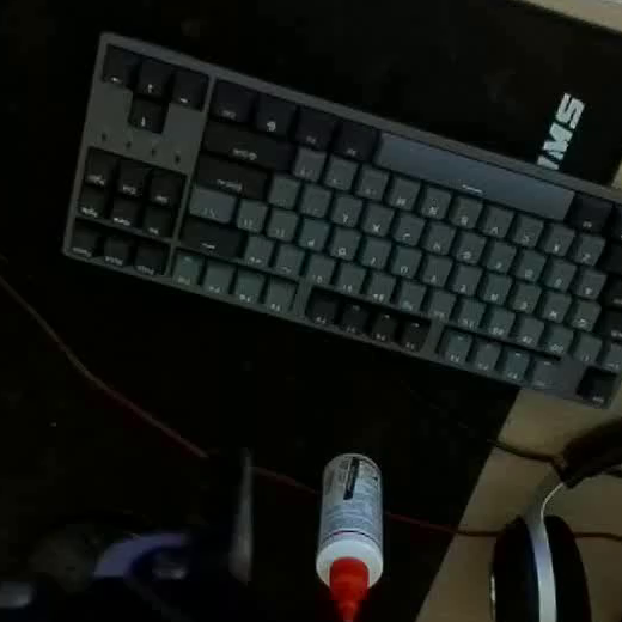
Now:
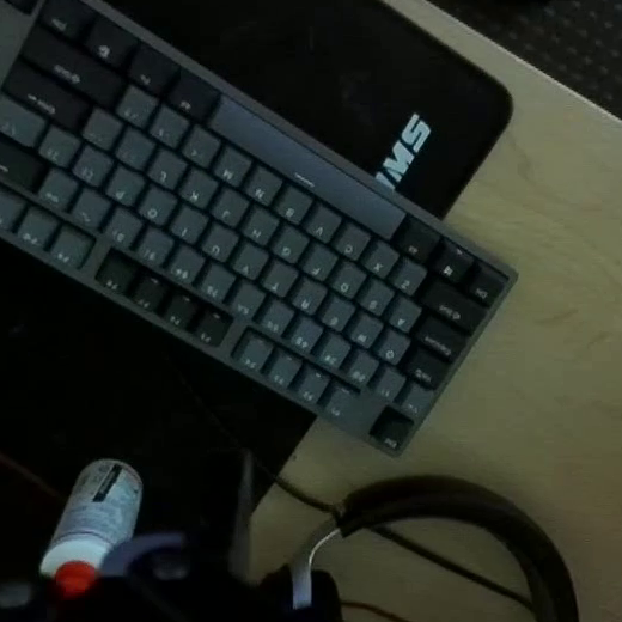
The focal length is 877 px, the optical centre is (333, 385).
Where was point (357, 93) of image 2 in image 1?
[504, 89]
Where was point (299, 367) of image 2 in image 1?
[500, 351]
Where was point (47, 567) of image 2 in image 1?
[321, 565]
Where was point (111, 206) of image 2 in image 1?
[306, 254]
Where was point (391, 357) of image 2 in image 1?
[584, 324]
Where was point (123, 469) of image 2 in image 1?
[361, 461]
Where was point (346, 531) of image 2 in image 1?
[570, 483]
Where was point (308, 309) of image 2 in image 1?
[497, 300]
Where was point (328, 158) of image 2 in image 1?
[489, 160]
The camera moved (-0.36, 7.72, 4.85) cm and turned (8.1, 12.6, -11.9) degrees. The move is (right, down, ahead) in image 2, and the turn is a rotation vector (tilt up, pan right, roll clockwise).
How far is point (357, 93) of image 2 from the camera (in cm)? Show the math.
In image 1: (504, 89)
Lens distortion: small
Corrected for the turn = (504, 89) rotated by (-8.1, -12.6, 11.9) degrees = (349, 246)
Disparity in y = 246 − 93 = 153 px
Pixels from centre = 246 − 385 = -139 px
Depth = (focal length × move down − pixels from centre × move ahead) ÷ disparity = (877 × 7.72 − (-139) × 4.85) ÷ 153 = (6770.44 − (-674.15)) ÷ 153 = 7444.59 ÷ 153 = 48.7 cm
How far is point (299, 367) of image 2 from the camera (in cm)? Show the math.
In image 1: (500, 351)
Lens distortion: small
Corrected for the turn = (500, 351) rotated by (-8.1, -12.6, 11.9) degrees = (297, 489)
Disparity in y = 489 − 367 = 122 px
Pixels from centre = 489 − 385 = 104 px
Depth = (focal length × move down − pixels from centre × move ahead) ÷ disparity = (877 × 7.72 − 104 × 4.85) ÷ 122 = (6770.44 − 504.4) ÷ 122 = 6266.04 ÷ 122 = 51.4 cm
